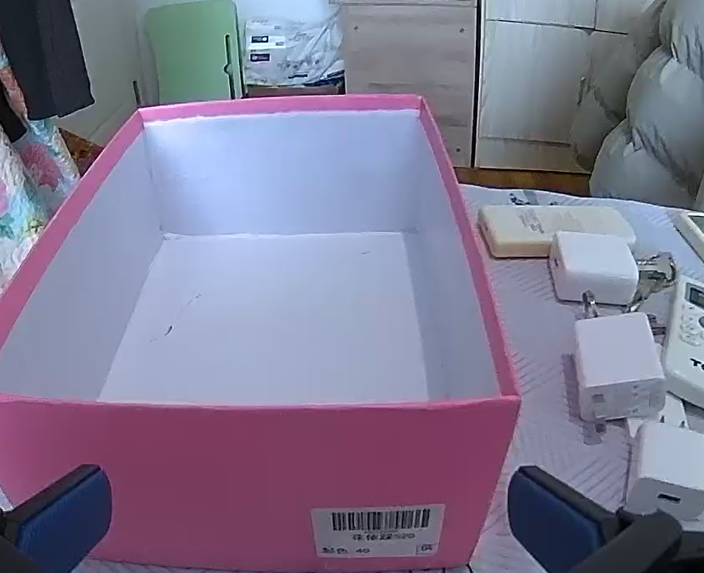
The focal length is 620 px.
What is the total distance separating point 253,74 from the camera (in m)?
2.13

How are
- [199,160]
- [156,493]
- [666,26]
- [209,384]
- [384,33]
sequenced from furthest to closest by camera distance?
[384,33] > [666,26] > [199,160] > [209,384] > [156,493]

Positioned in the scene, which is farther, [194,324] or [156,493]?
[194,324]

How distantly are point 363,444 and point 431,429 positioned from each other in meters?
0.02

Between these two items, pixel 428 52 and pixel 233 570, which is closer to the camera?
pixel 233 570

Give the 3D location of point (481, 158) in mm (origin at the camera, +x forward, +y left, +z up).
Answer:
(2101, -450, 446)

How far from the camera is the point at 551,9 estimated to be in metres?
1.75

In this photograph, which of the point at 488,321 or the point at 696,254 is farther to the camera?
the point at 696,254

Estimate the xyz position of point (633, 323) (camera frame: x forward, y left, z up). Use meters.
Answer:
(0.325, -0.159, -0.019)

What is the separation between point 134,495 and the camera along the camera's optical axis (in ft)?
0.69

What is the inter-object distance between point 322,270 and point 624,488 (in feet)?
0.80

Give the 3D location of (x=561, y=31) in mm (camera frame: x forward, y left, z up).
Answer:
(1785, -673, 812)

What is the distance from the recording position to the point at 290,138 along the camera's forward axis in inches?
16.54

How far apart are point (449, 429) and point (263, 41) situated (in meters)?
2.08

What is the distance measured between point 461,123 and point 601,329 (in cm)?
182.2

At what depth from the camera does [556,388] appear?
12.98 inches

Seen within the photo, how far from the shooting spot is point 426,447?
0.626 ft

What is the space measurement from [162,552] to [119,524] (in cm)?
2.4

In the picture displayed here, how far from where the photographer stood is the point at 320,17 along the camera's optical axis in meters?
2.11

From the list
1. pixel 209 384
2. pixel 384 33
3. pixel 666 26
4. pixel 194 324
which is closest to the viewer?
pixel 209 384

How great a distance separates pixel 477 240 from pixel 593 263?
0.545 feet

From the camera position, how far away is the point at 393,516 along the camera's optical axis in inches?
8.41

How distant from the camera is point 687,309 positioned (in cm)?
35.9
